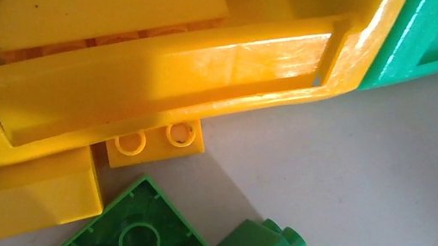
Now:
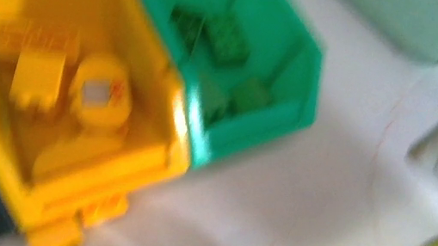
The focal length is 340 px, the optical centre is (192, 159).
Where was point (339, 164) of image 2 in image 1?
out of view
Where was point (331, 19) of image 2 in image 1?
out of view
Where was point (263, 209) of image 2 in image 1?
[434, 183]
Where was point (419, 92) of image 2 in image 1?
out of view
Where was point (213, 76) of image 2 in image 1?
out of view
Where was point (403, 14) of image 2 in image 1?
out of view
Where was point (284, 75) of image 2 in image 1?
out of view
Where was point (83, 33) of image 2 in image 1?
out of view
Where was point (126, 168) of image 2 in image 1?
[229, 66]
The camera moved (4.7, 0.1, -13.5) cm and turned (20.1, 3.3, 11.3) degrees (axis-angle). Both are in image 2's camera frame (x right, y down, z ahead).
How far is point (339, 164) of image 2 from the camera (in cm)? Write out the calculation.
Match in image 1: out of view, so can't triangulate
Depth ≈ 31.9 cm
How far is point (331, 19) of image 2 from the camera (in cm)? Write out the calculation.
Match in image 1: out of view, so can't triangulate
Depth ≈ 38.9 cm
